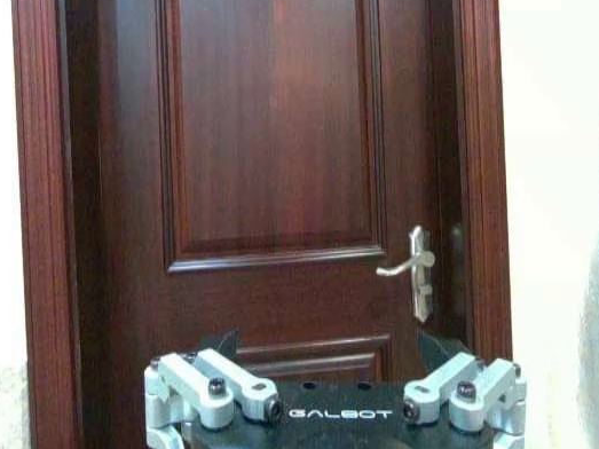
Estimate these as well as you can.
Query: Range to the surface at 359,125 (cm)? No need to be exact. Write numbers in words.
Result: Seventy-six centimetres.
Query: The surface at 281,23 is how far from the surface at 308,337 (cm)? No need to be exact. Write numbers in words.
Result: Forty-eight centimetres.
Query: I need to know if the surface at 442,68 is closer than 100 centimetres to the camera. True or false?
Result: True.
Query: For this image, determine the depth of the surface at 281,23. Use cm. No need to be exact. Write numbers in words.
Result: Seventy-four centimetres.
